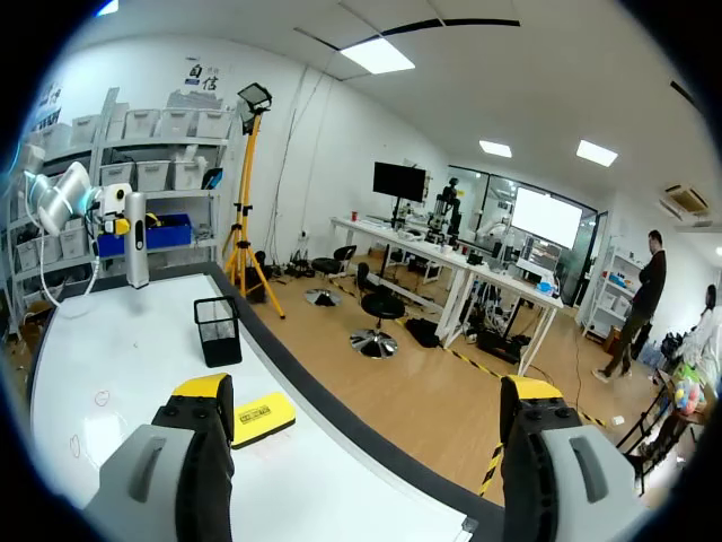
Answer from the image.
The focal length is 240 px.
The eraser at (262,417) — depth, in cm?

25.4

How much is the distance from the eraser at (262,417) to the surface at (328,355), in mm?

1392

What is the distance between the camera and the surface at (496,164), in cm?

448.5

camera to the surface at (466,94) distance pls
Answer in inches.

83.6

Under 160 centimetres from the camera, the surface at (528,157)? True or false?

false

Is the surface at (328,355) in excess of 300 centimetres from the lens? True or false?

false

